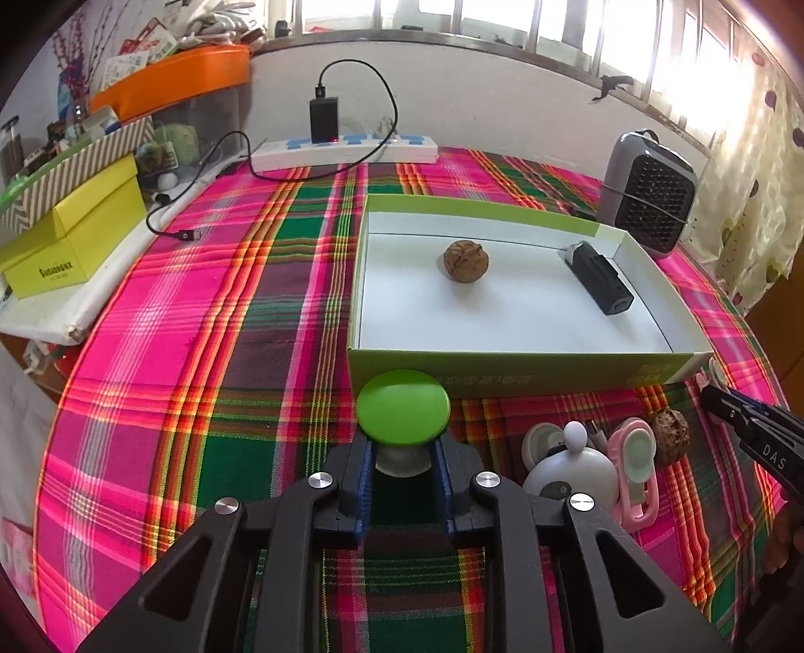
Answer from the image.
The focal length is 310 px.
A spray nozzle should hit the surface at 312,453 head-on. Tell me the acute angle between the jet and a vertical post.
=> 0 degrees
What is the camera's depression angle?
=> 47 degrees
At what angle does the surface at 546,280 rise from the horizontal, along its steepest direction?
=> 1 degree
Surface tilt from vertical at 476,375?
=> 0 degrees
